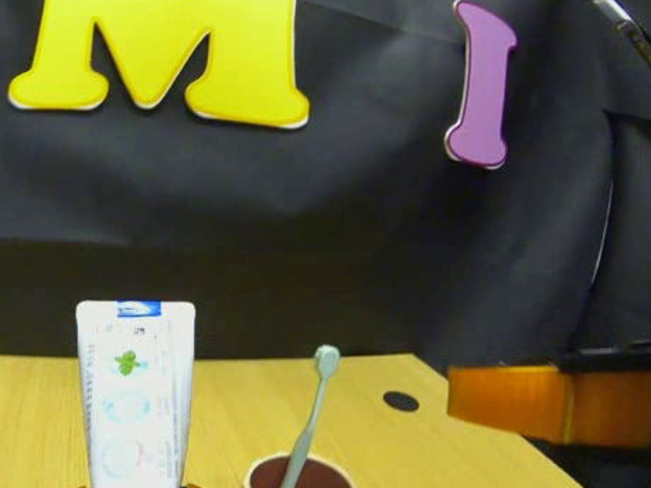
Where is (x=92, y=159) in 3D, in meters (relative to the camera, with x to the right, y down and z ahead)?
(-0.242, -0.112, 0.431)

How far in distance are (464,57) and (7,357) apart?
0.797 m

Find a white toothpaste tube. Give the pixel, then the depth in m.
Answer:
(136, 413), 0.110 m

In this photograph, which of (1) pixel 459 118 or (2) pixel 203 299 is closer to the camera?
(2) pixel 203 299

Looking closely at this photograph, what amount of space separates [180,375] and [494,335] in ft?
2.863

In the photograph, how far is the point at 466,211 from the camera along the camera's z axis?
0.724 meters

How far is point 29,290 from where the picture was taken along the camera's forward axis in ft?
1.300

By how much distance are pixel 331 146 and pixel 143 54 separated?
26.1 centimetres

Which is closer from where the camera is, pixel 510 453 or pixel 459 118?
pixel 510 453

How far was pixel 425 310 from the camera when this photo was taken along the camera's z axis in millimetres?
737

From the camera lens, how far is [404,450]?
45.8 centimetres

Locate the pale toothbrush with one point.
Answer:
[300,449]

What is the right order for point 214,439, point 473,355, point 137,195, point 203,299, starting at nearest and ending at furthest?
point 214,439 < point 137,195 < point 203,299 < point 473,355

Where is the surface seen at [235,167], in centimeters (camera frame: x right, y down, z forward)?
(-10.0, -10.2, 51.2)

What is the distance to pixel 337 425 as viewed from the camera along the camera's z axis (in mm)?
478

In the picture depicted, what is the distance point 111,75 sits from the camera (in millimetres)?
444

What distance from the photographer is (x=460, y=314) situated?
0.792 metres

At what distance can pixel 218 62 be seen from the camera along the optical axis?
0.493m

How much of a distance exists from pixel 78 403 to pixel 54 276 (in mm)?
166
